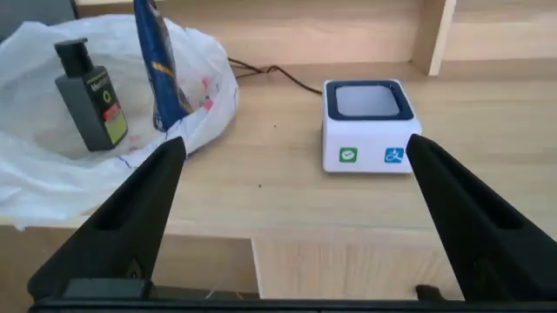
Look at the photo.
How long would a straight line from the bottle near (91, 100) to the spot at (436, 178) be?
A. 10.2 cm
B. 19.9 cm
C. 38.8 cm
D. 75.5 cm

C.

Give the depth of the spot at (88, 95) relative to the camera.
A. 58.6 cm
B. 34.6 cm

B.

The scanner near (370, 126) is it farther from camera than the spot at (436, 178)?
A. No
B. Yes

B.

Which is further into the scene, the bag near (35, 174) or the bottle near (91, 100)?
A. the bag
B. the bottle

B.

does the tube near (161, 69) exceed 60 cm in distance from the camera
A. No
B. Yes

A.

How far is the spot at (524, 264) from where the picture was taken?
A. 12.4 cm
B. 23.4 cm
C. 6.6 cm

C.

